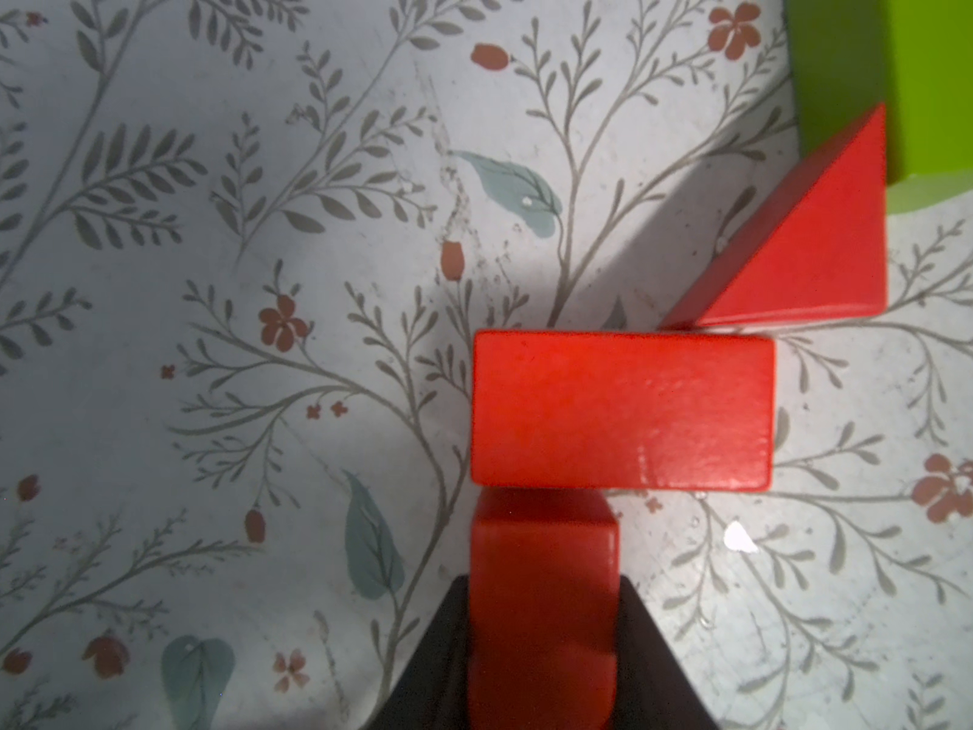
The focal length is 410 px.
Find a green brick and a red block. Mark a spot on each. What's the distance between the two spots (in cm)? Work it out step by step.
Green brick: at (941, 89), depth: about 7.8 cm
Red block: at (543, 555), depth: about 7.7 cm
Offset across the image: about 11.3 cm
Depth offset = 7.8 - 7.7 = 0.1 cm
Straight-line distance = sqrt(offset across the image^2 + depth offset^2) = sqrt(11.3^2 + 0.1^2) = 11.3 cm
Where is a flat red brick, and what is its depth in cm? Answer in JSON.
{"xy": [622, 411], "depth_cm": 7.9}
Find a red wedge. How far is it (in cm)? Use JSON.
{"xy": [809, 253], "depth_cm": 8.0}
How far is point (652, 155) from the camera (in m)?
0.107
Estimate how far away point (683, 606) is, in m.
0.109
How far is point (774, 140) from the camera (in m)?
0.107
